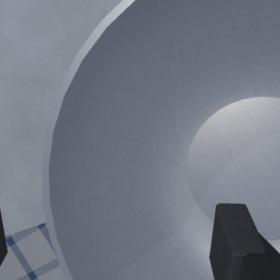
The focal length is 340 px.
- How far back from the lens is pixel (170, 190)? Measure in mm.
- 168 millimetres from the camera.
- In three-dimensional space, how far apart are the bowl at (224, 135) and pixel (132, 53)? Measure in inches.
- Around 2.3 inches.
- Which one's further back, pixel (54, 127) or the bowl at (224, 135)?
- The more distant is the bowl at (224, 135).
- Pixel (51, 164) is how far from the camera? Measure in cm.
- Roughly 13.2 centimetres.
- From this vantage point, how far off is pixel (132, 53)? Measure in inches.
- Roughly 5.4 inches.
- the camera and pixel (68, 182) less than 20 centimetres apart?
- Yes
